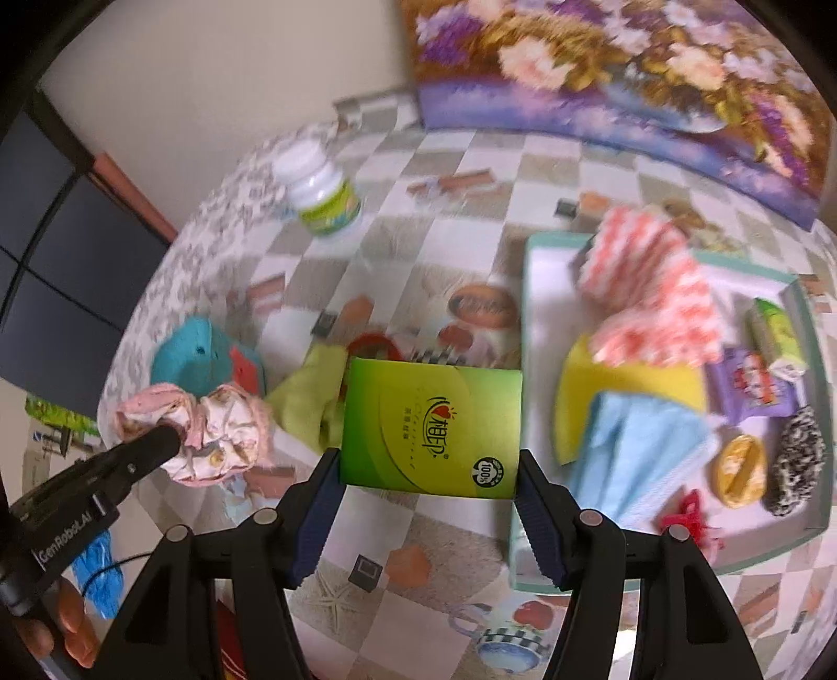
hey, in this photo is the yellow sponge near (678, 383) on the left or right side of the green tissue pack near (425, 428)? right
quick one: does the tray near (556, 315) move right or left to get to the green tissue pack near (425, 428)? left
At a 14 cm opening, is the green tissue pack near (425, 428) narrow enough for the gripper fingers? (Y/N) Y
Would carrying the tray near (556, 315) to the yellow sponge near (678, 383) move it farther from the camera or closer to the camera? closer
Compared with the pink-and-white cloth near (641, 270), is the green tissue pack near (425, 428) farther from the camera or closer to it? closer
